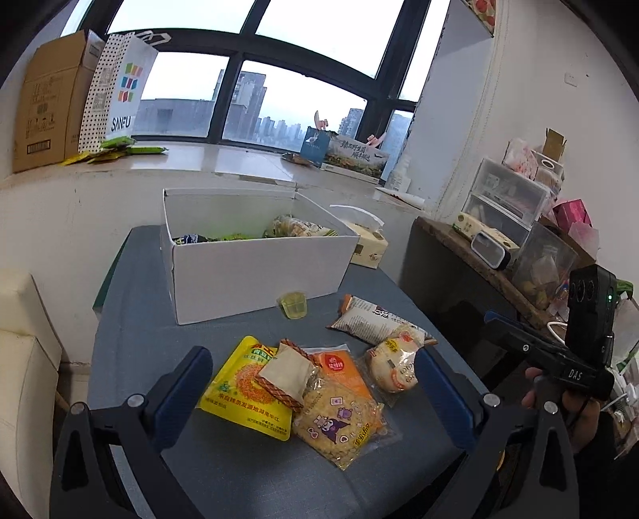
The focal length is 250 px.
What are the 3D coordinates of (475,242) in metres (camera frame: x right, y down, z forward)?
(0.512, -0.109, 0.661)

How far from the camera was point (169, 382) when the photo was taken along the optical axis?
7.5cm

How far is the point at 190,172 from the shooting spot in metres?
0.439

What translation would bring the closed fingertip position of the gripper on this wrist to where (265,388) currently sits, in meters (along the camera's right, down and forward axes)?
(-0.048, 0.074, 0.089)

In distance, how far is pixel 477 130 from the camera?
25.60 inches

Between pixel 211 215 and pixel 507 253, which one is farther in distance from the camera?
pixel 507 253

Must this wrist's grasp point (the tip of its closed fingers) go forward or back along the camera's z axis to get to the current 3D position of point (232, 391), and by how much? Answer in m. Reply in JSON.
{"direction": "forward", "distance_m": 0.074}

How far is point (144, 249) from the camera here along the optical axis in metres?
0.385

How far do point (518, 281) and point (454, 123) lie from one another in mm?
617

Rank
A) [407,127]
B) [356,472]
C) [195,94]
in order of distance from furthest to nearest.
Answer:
[407,127], [195,94], [356,472]

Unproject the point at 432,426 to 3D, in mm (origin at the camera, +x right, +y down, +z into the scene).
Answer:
(159, 203, 260)

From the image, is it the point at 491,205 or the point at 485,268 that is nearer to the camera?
the point at 485,268

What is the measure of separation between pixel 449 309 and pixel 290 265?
51.85 inches

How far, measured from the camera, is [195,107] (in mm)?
750

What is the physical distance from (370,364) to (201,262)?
0.248 metres

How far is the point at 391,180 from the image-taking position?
91.2cm

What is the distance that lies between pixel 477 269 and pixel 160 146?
109.2 centimetres

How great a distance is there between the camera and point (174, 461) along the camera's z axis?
149mm

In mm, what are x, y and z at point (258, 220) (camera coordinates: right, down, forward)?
(-118, -117, 500)

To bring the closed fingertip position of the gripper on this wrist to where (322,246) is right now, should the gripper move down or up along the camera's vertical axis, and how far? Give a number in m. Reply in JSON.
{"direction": "up", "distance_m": 0.078}

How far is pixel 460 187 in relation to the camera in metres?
0.797

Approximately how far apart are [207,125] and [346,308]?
955 mm

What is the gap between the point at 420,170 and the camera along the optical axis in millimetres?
851

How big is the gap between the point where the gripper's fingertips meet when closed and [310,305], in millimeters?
275

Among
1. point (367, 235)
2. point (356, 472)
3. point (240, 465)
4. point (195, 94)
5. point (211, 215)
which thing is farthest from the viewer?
point (195, 94)

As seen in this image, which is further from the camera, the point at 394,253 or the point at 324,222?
the point at 394,253

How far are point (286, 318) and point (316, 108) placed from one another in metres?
1.038
